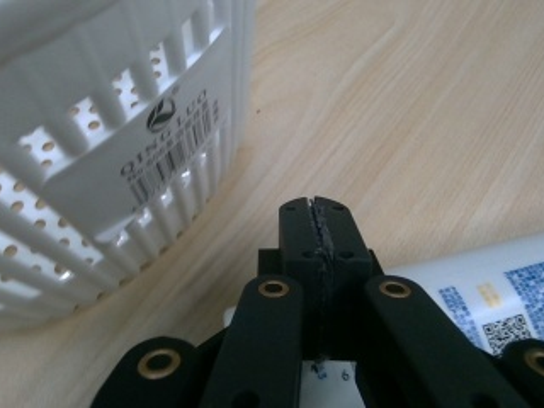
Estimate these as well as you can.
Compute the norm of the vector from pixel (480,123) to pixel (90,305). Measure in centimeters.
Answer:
About 17.9 centimeters apart.
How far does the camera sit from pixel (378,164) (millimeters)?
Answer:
I'd estimate 156 millimeters.
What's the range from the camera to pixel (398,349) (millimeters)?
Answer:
57 millimeters, roughly.
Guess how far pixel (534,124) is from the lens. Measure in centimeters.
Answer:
Approximately 17.1 centimeters.
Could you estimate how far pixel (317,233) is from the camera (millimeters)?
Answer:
Pixel (317,233) sits about 91 millimeters away.
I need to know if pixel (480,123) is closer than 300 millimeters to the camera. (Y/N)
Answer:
Y
